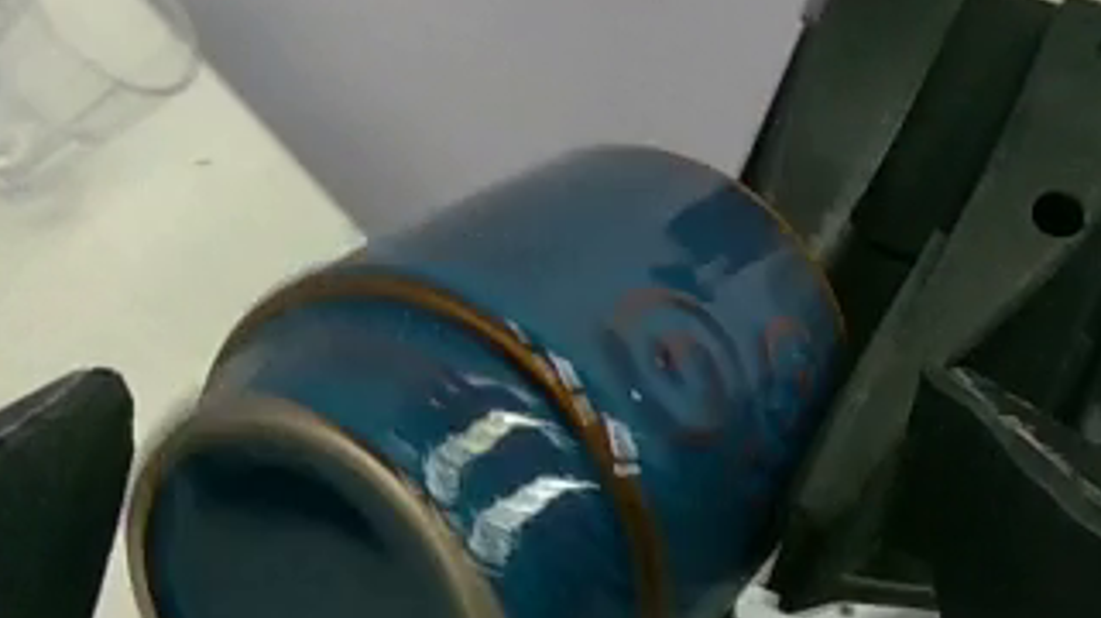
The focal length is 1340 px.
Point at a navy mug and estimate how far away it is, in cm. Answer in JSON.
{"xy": [457, 516], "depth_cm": 12.3}
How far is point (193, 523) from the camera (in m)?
0.138
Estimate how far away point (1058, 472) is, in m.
0.111
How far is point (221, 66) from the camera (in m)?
0.795
